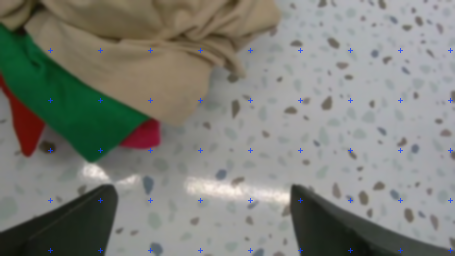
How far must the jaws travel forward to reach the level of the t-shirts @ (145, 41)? approximately 14.9 centimetres
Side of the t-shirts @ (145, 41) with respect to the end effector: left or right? left
